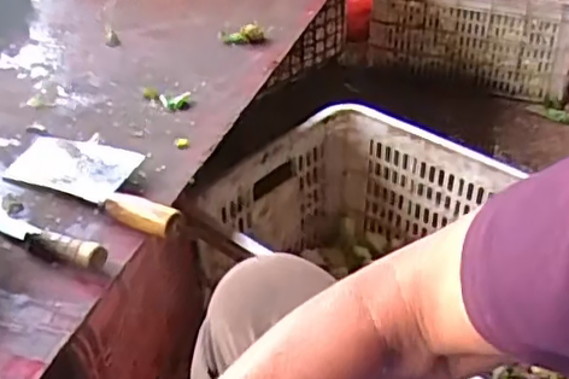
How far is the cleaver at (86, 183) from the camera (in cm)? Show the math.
Edges: (19, 155), (179, 217)
Physical span ≈ 19.6 cm
Span in pixels = √((179 - 19)² + (217 - 155)²) = 172 px
Focal length ≈ 700 px
Depth = focal length · physical span / span in pixels = 700 · 19.6 / 172 = 79.8 cm
